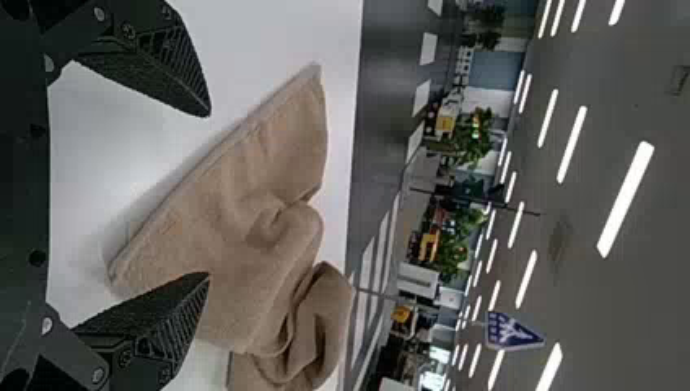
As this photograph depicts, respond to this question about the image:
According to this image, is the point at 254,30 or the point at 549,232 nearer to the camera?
the point at 254,30

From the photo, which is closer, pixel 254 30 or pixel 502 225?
pixel 254 30

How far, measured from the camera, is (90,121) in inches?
8.46

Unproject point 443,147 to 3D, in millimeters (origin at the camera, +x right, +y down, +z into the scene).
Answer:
(2476, -1174, 8882)

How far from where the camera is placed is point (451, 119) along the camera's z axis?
8.72 metres

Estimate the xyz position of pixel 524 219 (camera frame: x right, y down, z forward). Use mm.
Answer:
(4155, 580, 8116)

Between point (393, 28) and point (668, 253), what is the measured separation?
3.36 m

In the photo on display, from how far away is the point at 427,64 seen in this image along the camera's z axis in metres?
7.24

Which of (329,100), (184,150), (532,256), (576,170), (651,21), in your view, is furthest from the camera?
(532,256)

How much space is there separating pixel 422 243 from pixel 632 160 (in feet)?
20.16

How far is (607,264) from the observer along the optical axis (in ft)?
12.30

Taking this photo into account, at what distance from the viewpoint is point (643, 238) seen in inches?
124.46

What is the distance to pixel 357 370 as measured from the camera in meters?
6.21

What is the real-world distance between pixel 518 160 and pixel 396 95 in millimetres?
7189

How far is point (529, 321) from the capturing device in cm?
612.3

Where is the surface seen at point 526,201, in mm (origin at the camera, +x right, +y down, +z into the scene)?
(4342, 171, 8406)

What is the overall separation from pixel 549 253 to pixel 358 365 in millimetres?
3836

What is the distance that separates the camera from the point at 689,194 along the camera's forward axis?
2695mm

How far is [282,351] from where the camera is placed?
411mm

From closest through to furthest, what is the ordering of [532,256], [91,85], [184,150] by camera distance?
[91,85]
[184,150]
[532,256]

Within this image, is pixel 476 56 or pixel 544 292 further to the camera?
pixel 476 56

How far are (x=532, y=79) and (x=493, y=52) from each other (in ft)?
9.78

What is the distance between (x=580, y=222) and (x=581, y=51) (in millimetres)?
3591
